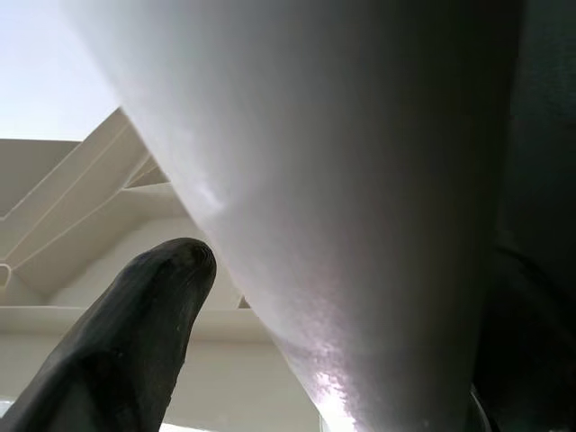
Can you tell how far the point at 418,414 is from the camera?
66mm.

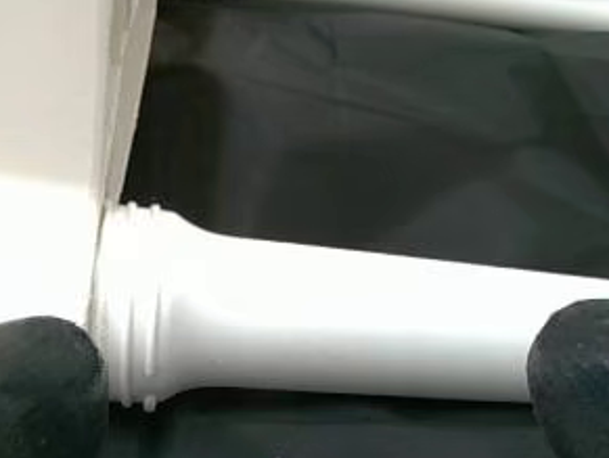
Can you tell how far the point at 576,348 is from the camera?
92mm.

